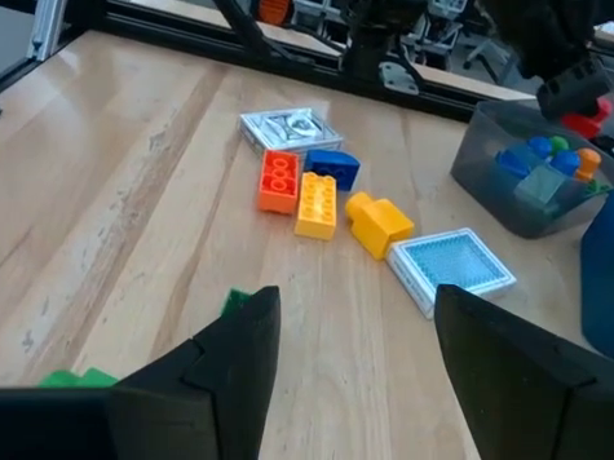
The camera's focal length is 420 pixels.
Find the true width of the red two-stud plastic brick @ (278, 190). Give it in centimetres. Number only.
3.4
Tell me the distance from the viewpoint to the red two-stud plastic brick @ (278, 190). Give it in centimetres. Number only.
35.4
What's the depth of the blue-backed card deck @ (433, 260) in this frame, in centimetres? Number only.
34.2
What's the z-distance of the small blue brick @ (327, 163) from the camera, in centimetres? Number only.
38.5
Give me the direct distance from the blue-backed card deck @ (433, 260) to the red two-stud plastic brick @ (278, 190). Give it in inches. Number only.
5.5
